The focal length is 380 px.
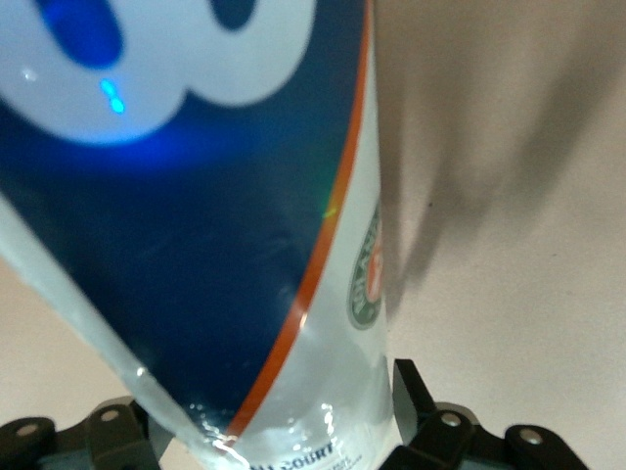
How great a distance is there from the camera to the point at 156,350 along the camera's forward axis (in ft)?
0.284

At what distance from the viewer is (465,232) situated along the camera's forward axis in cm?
13.9

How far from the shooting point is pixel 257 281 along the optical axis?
0.274ft

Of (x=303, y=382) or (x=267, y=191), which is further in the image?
(x=303, y=382)

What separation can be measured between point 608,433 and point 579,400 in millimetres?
59

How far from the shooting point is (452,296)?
0.539ft

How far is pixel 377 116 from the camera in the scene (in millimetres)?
104

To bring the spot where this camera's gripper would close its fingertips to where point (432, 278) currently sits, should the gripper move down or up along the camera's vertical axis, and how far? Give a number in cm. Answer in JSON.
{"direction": "up", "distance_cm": 4.6}

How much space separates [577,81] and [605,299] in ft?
0.344

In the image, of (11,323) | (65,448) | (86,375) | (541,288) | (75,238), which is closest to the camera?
(75,238)

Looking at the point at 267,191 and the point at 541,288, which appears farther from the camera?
the point at 541,288

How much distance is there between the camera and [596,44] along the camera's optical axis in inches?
3.68

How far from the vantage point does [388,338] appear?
190 mm

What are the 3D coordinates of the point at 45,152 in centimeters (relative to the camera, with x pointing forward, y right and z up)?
(6.1, -4.4, 1.4)

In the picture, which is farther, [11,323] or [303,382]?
[11,323]

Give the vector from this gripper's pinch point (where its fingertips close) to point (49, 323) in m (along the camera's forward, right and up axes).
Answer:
(0.035, -0.131, 0.018)

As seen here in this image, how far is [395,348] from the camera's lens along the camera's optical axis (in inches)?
7.68

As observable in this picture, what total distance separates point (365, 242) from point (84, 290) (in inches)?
2.57

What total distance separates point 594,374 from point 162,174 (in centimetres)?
23.8

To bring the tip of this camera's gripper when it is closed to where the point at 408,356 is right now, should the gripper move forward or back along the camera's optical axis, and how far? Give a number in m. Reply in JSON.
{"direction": "forward", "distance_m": 0.036}

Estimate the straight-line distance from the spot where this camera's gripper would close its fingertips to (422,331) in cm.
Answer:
6.7

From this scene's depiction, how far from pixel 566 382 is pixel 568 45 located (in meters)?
0.189

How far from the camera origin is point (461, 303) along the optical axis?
0.548 feet

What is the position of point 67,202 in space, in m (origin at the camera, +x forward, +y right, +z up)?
(0.065, -0.043, 0.006)

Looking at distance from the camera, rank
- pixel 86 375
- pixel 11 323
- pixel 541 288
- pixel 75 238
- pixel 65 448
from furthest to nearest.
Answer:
1. pixel 86 375
2. pixel 11 323
3. pixel 541 288
4. pixel 65 448
5. pixel 75 238

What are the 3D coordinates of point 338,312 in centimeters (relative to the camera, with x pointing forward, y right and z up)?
(10.1, 0.6, -1.9)
